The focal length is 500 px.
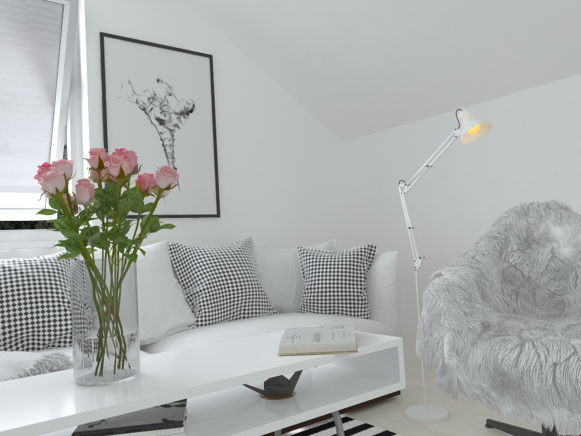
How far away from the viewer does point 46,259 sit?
7.41ft

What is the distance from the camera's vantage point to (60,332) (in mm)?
2099

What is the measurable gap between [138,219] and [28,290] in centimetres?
101

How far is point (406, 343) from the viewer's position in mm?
3504

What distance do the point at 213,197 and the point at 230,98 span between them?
0.69 meters

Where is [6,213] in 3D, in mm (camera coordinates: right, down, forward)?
(-1684, -29, 2984)

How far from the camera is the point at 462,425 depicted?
2209 mm

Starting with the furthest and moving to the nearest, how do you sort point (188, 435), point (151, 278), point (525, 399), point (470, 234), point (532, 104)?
point (470, 234) > point (532, 104) > point (151, 278) > point (525, 399) > point (188, 435)

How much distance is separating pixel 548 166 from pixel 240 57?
2.06m

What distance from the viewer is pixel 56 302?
83.8 inches

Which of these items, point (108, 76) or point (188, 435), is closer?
point (188, 435)

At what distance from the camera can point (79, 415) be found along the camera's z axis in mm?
1024

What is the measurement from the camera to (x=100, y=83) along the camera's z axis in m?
2.87

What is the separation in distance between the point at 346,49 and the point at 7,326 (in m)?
2.33

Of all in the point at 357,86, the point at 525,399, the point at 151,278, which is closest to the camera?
the point at 525,399

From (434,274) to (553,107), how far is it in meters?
1.34

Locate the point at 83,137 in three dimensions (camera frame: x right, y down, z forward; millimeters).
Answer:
(-1188, -461, 2891)

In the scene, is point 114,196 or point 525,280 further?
point 525,280

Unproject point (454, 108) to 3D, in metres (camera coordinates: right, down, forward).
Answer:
(1.03, -0.69, 3.16)

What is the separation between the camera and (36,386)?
1.26 metres

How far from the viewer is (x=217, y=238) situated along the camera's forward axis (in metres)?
3.24

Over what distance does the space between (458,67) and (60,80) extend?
2245 mm

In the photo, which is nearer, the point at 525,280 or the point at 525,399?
the point at 525,399
